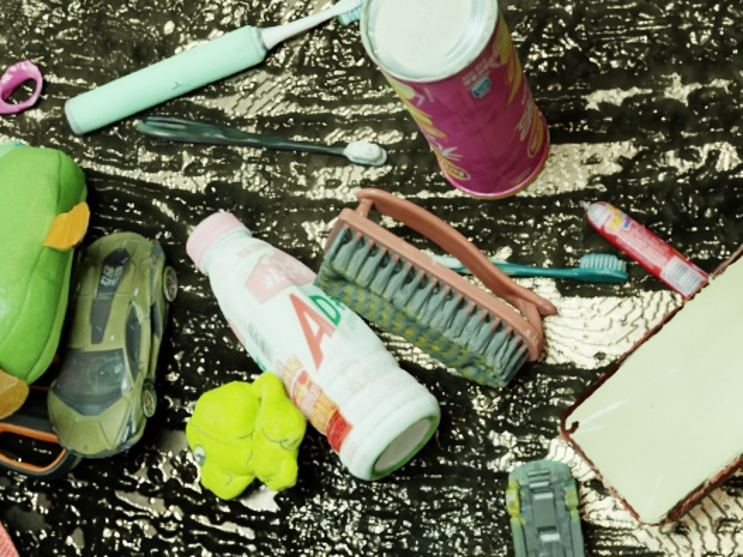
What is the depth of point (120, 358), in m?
0.82
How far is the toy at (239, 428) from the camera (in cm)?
80.6
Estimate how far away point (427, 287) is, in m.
0.75
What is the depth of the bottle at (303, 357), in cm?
81.0
